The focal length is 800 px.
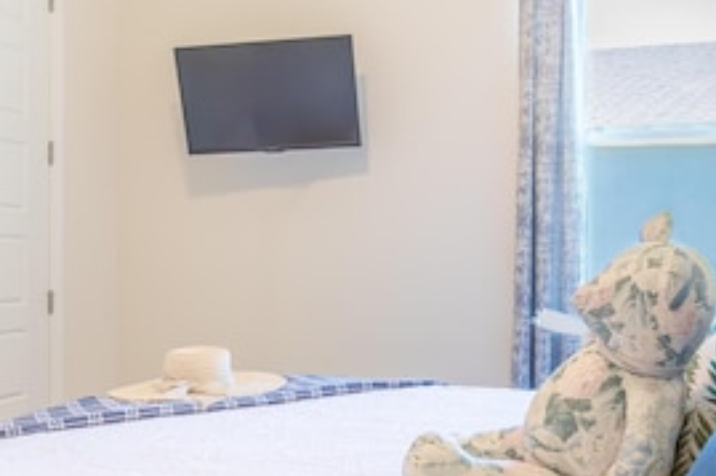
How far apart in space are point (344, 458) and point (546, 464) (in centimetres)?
44

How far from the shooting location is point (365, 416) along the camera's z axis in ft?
6.07

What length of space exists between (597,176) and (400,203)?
810 mm

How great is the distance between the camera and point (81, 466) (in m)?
1.41

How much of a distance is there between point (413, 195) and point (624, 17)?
1.09m

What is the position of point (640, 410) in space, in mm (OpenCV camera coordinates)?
(378, 233, 1061)

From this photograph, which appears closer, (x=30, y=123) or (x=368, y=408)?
(x=368, y=408)

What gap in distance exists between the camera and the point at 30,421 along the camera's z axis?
1.74 meters

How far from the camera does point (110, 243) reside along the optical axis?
3.82m

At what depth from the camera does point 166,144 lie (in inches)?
150

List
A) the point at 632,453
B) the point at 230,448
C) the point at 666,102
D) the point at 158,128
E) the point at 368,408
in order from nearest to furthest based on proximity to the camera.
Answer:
the point at 632,453 → the point at 230,448 → the point at 368,408 → the point at 666,102 → the point at 158,128

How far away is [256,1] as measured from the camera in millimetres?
3631

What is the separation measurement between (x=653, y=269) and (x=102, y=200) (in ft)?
10.2

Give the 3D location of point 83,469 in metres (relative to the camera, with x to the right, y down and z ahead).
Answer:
(-0.48, 0.40, 1.39)

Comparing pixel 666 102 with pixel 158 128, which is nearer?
pixel 666 102

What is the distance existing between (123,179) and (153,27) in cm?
73

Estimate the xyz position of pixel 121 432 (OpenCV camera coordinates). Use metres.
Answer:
(-0.50, 0.41, 1.69)

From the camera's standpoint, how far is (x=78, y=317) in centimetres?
362

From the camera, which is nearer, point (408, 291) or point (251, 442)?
point (251, 442)

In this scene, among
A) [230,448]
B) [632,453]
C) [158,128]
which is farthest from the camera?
[158,128]

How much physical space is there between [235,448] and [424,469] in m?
0.50

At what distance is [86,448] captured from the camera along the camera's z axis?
1549 mm

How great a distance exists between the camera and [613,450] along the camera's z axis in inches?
43.8
